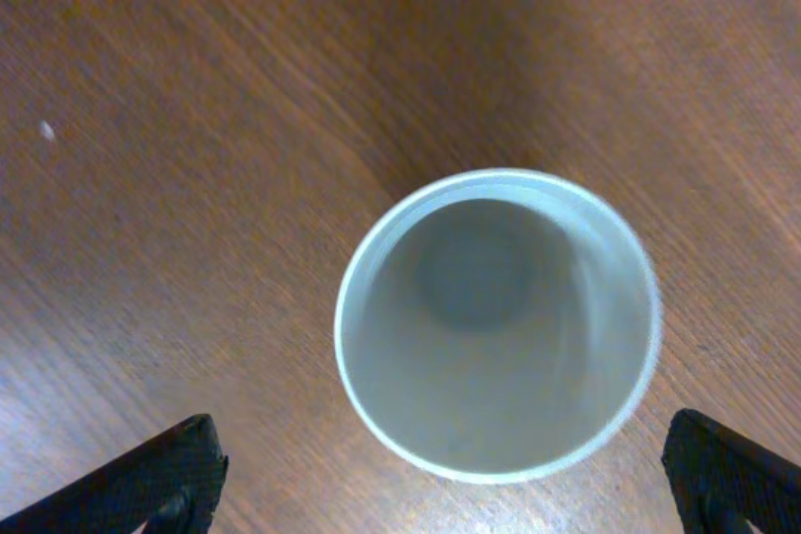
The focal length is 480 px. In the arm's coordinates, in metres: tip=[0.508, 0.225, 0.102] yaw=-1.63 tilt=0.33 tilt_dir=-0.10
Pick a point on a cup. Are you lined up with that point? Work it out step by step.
Cup: at (499, 306)
Spot straight below the gripper: (444, 318)
Offset right in the image ≈ 0.023 m
Offset up in the image ≈ 0.004 m
Image right, in the arm's axes = (cos(yaw), sin(yaw)) = (cos(-1.63), sin(-1.63)) = (-0.059, -0.998)
Image up, in the arm's axes = (-sin(yaw), cos(yaw)) = (0.998, -0.059)
Move = offset right × image right + offset up × image up = 0.023 × (-0.059, -0.998) + 0.004 × (0.998, -0.059) = (0.003, -0.023) m
Target = tip + move = (0.508, 0.225) + (0.003, -0.023) = (0.511, 0.202) m
Length of the move = √(0.003² + (-0.023)²) = 0.023 m
Lined up (within 0.02 m)? 0.023 ≥ 0.02, so no
